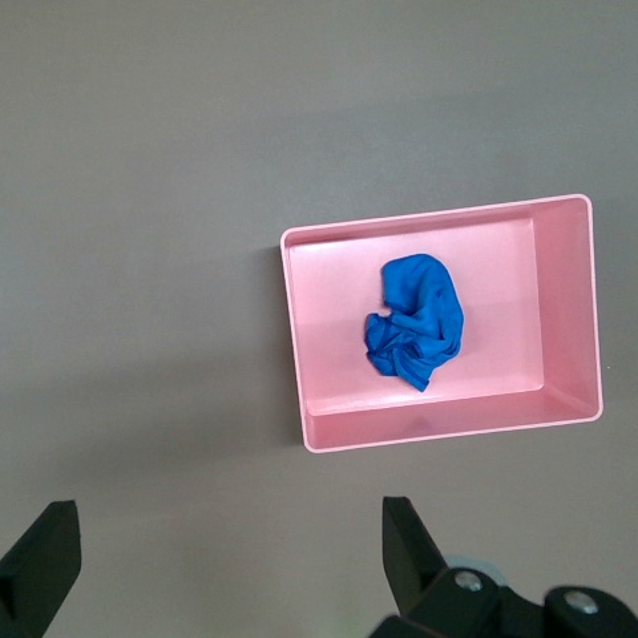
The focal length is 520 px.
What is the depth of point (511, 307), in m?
0.635
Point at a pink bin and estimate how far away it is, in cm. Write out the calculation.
Pixel: (525, 371)
Edge pixels: (292, 342), (594, 306)
Apparent size = √((594 - 292)² + (342 - 306)²) = 304 px
Real size ≈ 33.9 cm
Depth = focal length · real size / apparent size = 520 · 33.9 / 304 = 58.0 cm
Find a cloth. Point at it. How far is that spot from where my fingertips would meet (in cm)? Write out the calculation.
Where the fingertips would meet: at (231, 508), depth ≈ 16.4 cm
Cloth: at (411, 342), depth ≈ 60.7 cm
Forward = object depth - fingertip depth = 60.7 - 16.4 = 44.3 cm
Right of the fingertips ≈ 18.3 cm
Down from the fingertips ≈ -3.5 cm
Straight-line distance = √(forward² + right² + down²) = √(44.3² + 18.3² + (-3.5)²) = 48.1 cm
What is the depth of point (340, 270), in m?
0.633
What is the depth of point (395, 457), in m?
0.658
